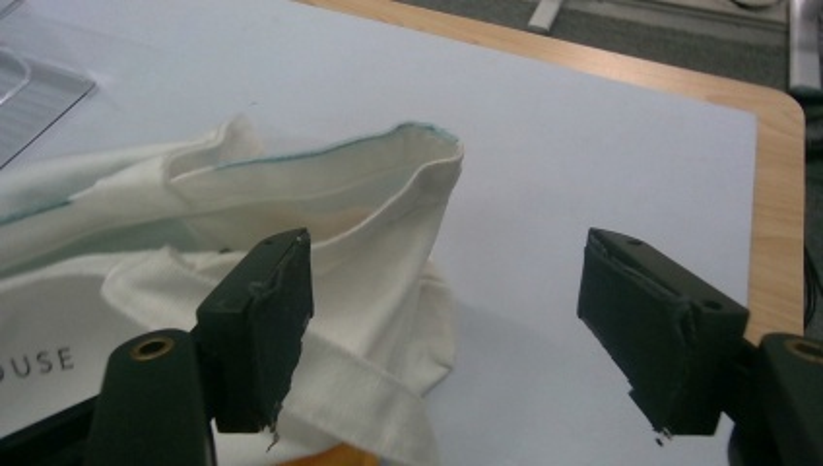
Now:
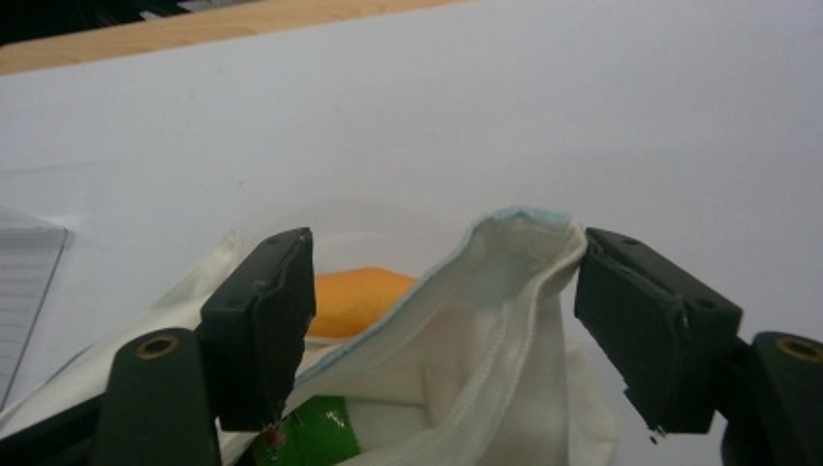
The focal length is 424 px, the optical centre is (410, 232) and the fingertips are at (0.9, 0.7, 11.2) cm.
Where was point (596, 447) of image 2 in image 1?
[434, 368]
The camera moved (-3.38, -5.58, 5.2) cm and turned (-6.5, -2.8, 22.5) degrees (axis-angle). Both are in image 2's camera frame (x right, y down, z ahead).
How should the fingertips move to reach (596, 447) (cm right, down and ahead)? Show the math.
In image 1: (434, 368)
Lens distortion: small
With the camera's turn undone = (434, 368) rotated by (6.5, 2.8, -22.5) degrees = (494, 296)
Parallax in y = 296 - 447 = -151 px
Pixels from centre = 296 - 232 = 64 px
Depth = (focal length × move down - pixels from centre × move ahead) / parallax = (424 × (-5.58) - 64 × 5.2) / (-151) = (-2365.92 - 332.8) / (-151) = -2698.72 / (-151) = 17.9 cm
Right of the camera = (x - centre x) × depth / focal length = (596 - 410) × 17.9 / 424 = 7.9 cm
Down from the camera = (y - centre y) × depth / focal length = (447 - 232) × 17.9 / 424 = 9.1 cm
Offset = (right, down, depth) - fingertips = (7.9, 9.1, 17.9) - (0.9, 0.7, 11.2) = (7.0, 8.4, 6.7) cm
If I closed now, would that point be between the fingertips? no
